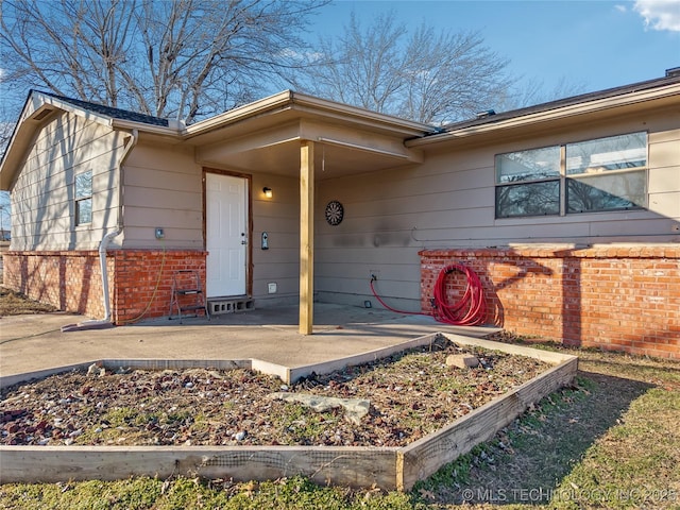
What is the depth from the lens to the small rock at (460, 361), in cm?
402.3
